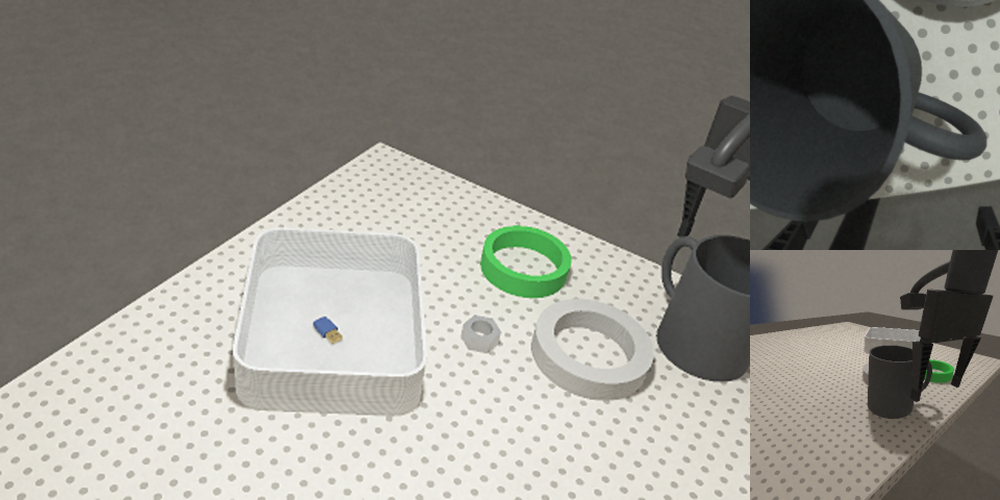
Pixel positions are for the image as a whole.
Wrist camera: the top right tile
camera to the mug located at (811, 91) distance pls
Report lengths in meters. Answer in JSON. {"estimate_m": 0.184}
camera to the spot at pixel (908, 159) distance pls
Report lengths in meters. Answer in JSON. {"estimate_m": 0.187}
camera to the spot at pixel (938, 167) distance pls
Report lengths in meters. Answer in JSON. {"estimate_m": 0.184}
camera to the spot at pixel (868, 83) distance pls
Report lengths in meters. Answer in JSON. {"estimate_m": 0.174}
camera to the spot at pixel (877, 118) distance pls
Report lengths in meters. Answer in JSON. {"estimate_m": 0.179}
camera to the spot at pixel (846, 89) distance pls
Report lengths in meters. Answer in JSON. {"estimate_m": 0.178}
